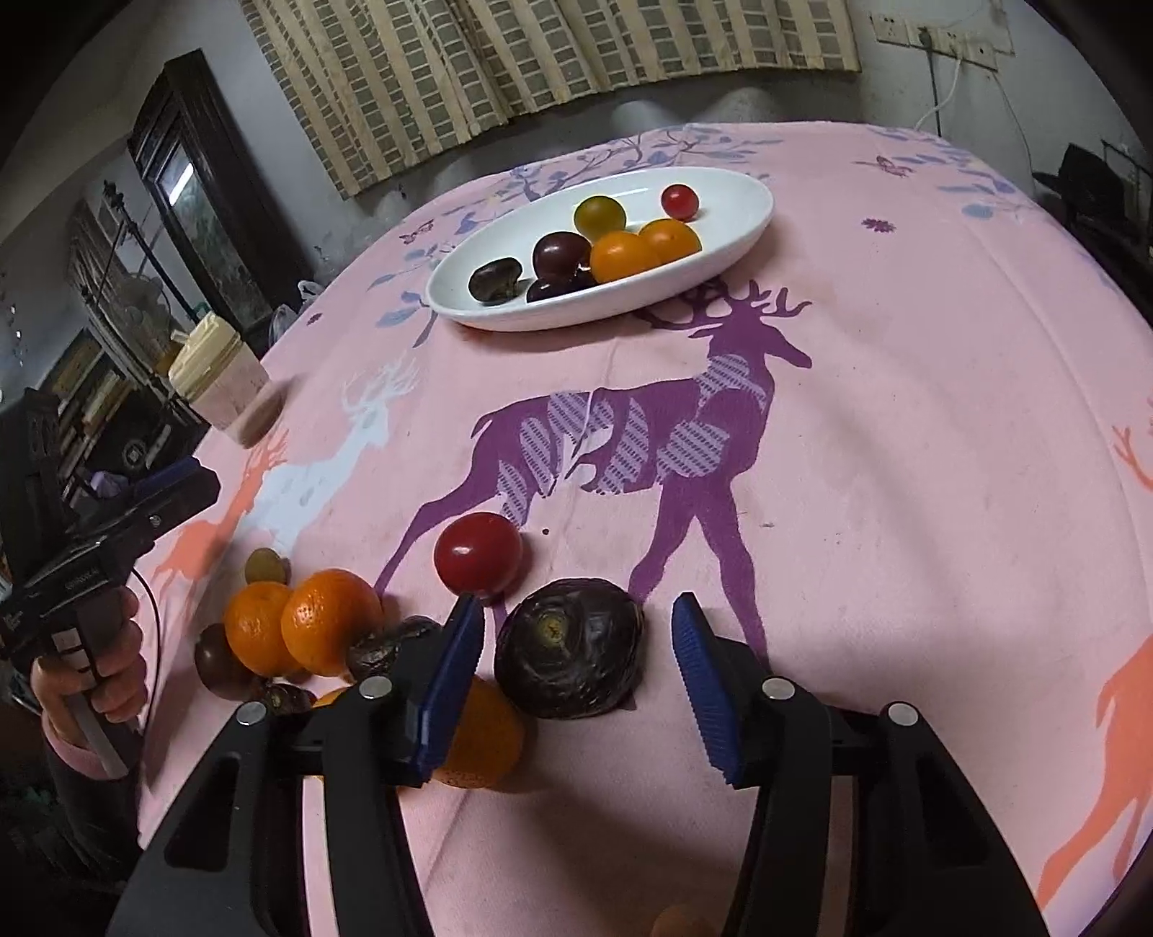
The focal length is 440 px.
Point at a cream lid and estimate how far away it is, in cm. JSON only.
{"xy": [210, 370], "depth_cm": 27.5}
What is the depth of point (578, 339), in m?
0.232
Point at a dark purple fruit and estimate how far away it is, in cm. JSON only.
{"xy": [568, 656], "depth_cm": 11.4}
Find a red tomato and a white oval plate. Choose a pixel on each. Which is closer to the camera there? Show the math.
Red tomato: pixel (476, 553), depth ~ 14.4 cm
White oval plate: pixel (728, 215), depth ~ 26.2 cm
Depths: 14.4 < 26.2
Closer to the camera: red tomato
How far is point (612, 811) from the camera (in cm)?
10.0
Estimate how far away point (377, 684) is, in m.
0.074
